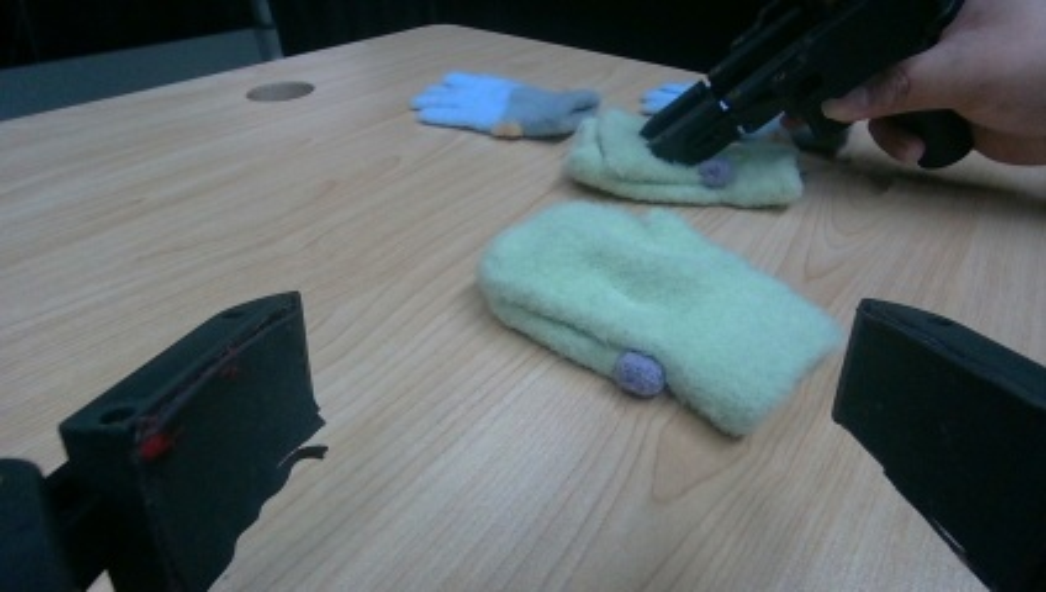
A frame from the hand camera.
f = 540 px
> In the wrist camera's frame, what's the left/right, up/down and forward/back translation from the fluffy light-blue glove at column 494, row 104 to the mitten at column 608, row 282? (Unit: centimetres)
4.8 centimetres to the right / 12.2 centimetres down / 17.2 centimetres back
> Suppose the fingers open to 5 centimetres. Is the mitten at column 608, row 282 too wide to slip between them? Return a boolean.
true
